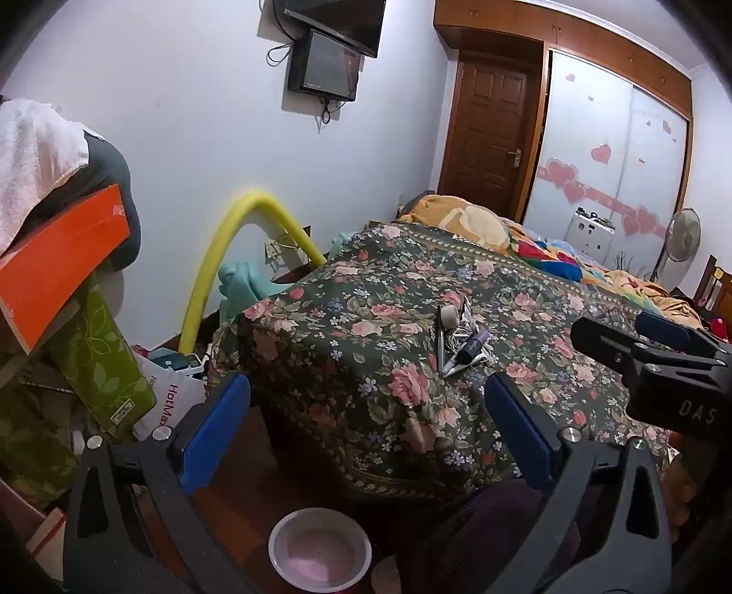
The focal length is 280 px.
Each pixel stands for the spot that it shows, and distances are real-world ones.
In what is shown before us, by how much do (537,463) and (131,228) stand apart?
2.597 feet

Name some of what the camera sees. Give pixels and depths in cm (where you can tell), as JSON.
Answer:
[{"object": "white towel", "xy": [31, 155]}, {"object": "purple tube", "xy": [476, 345], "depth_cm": 39.9}, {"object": "yellow foam tube", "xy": [215, 269], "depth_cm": 90.8}, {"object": "tape roll", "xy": [449, 317], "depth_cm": 44.0}, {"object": "orange box", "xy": [64, 260]}, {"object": "floral cloth", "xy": [366, 347], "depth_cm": 37.6}]

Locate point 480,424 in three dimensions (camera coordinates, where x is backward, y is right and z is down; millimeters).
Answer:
(-334, 156, 179)

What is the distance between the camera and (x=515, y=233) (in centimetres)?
112.2

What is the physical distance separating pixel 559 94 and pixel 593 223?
3.558 feet

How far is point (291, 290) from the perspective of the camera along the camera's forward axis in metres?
0.49

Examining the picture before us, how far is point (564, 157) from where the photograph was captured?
1610 mm

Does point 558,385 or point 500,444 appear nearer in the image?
point 500,444

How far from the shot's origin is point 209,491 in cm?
51.8

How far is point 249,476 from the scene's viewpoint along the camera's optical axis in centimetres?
59.2

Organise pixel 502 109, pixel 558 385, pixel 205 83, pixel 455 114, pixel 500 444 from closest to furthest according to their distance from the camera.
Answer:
pixel 500 444, pixel 558 385, pixel 205 83, pixel 502 109, pixel 455 114

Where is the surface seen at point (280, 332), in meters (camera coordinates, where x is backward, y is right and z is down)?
(-0.400, -0.127, 0.056)

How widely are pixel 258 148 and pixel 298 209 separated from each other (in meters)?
0.40

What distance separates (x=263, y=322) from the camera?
0.41m

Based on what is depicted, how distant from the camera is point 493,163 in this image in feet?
8.07

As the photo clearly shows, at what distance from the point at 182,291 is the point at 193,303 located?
0.204 feet

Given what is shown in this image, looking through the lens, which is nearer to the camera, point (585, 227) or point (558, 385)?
point (558, 385)

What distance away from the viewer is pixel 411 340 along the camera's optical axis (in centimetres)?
40.1
